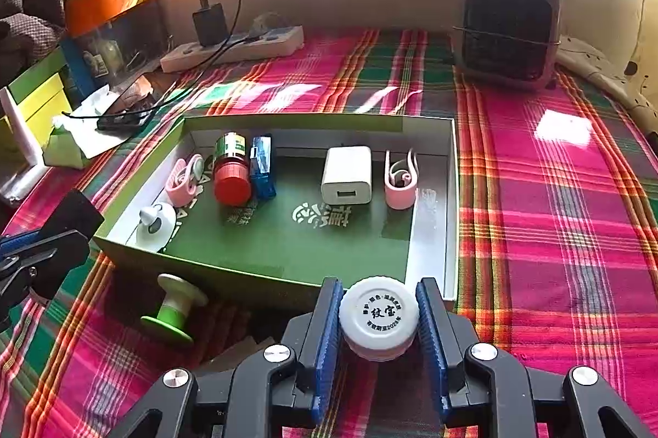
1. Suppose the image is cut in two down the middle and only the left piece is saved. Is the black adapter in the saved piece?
Yes
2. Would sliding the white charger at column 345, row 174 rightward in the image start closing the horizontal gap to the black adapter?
No
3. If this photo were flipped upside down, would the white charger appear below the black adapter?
No
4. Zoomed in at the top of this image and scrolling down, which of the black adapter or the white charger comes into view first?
The black adapter
